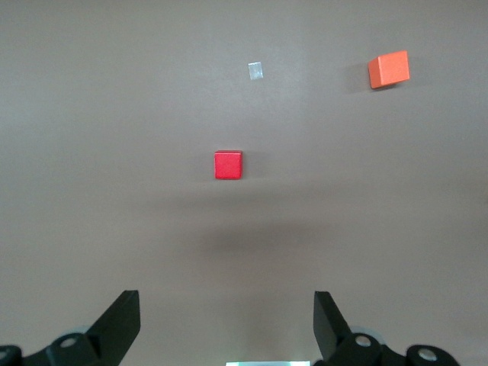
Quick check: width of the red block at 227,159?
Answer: 50mm.
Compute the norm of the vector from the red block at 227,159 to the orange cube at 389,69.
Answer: 323mm.
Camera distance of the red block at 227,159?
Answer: 542mm.
